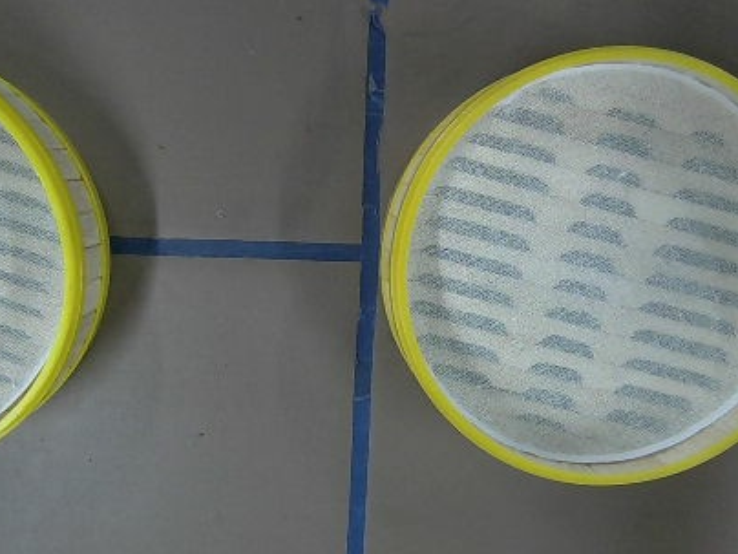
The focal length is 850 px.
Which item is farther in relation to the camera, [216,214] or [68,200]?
[216,214]

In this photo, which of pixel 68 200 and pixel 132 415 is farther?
pixel 132 415

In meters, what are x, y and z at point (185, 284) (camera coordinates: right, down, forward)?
(-0.104, 0.004, 0.478)

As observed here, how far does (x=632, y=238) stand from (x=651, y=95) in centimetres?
7.4

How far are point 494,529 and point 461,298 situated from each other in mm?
147

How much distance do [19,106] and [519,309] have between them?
11.18 inches

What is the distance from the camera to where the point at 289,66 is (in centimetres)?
47.0

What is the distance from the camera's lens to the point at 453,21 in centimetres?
47.5

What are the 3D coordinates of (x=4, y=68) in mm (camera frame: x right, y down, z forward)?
(-199, -114, 458)

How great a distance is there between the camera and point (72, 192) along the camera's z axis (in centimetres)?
41.9

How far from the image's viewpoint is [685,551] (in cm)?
51.7

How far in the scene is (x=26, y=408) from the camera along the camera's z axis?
0.417 meters

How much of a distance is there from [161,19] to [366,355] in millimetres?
218

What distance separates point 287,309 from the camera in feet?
1.590

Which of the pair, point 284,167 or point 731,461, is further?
point 731,461

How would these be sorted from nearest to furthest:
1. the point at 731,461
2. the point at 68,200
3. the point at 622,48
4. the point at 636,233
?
the point at 68,200 → the point at 622,48 → the point at 636,233 → the point at 731,461

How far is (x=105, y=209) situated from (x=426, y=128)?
18.5 centimetres

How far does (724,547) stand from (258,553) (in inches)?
10.99

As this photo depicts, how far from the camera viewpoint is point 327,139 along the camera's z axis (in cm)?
47.6

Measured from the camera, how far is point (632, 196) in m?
0.468

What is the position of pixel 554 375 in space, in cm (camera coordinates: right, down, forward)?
(10.2, 5.4, 47.4)

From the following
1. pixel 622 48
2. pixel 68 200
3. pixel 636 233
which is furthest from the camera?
pixel 636 233

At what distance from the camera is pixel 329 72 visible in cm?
47.2
